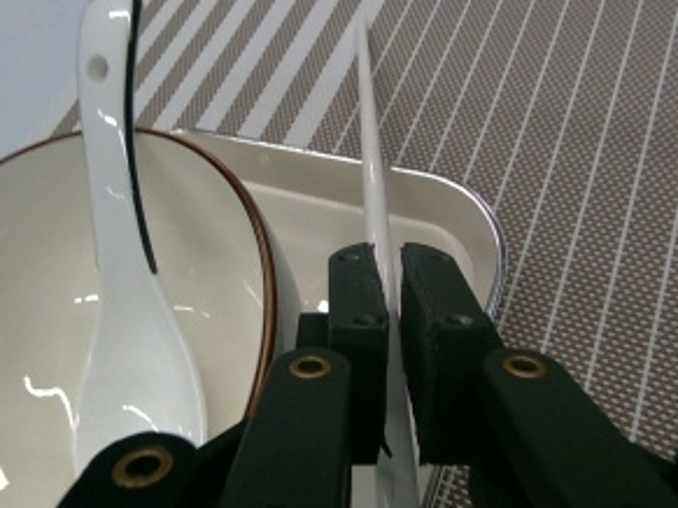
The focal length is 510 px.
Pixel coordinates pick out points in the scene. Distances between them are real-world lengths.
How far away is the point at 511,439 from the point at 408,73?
0.169 metres

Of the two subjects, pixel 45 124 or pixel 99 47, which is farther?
pixel 45 124

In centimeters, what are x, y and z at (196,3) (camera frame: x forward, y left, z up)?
(26.4, 7.4, 13.1)

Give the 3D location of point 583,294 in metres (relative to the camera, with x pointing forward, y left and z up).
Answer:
(0.145, -0.071, -0.012)

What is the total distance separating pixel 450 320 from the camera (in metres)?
0.077

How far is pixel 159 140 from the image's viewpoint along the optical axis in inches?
4.69

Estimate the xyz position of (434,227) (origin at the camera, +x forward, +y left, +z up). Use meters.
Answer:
(0.163, -0.031, 0.009)

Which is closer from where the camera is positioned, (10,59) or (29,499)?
(29,499)

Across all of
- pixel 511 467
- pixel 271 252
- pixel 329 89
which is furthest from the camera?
pixel 329 89

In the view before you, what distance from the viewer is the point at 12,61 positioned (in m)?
0.289

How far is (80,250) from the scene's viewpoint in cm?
14.3

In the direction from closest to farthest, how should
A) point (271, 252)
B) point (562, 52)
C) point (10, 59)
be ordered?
point (271, 252)
point (562, 52)
point (10, 59)

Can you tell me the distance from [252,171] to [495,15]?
0.116m

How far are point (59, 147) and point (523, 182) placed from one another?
13.7 cm

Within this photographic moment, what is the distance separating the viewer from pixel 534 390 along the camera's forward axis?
2.56 inches

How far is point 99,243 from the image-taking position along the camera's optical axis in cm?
12.8

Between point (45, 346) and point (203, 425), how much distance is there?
0.057 m

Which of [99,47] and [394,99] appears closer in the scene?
[99,47]

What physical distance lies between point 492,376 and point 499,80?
0.149m

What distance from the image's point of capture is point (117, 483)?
0.176 feet

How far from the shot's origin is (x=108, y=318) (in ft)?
0.437

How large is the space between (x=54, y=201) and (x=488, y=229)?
0.390 feet

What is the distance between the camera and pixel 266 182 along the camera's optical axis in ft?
0.617
